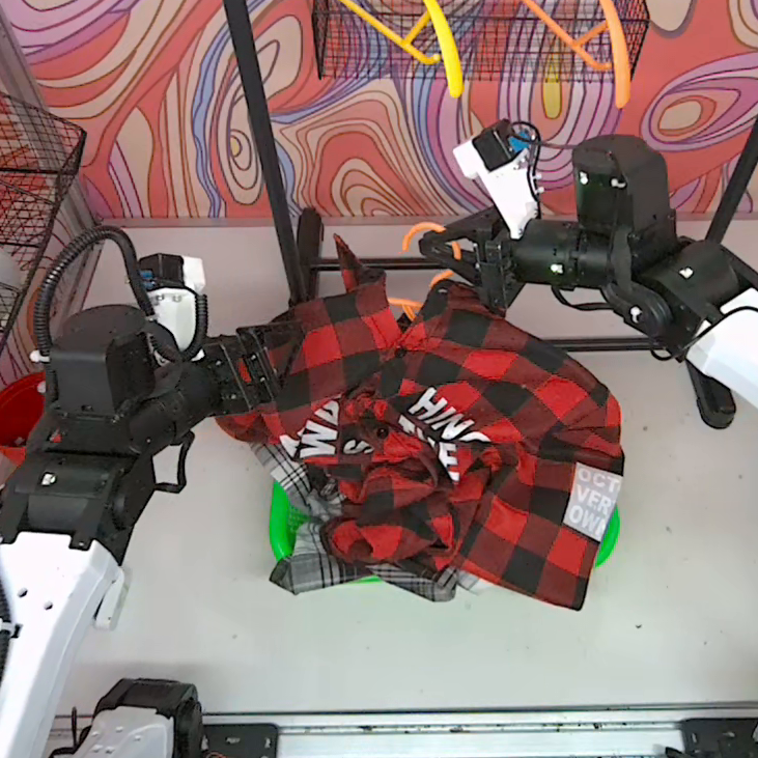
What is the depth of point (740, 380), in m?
0.53
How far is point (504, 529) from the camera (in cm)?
75.0
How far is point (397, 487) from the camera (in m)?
0.74
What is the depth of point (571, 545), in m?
0.77
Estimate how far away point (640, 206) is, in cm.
55.8
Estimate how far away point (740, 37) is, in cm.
103.6
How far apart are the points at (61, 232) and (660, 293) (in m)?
1.00
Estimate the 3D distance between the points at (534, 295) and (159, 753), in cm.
49.1
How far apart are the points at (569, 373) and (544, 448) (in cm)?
12.8
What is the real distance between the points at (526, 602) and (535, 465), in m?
0.14
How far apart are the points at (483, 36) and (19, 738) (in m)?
0.91
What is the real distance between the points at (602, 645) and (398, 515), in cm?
29.6
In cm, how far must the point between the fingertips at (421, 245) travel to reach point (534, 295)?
11.8
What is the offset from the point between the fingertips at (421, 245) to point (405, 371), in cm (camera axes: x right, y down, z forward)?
-1.5, 12.3, 4.9
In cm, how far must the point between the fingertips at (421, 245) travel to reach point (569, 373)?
18.5
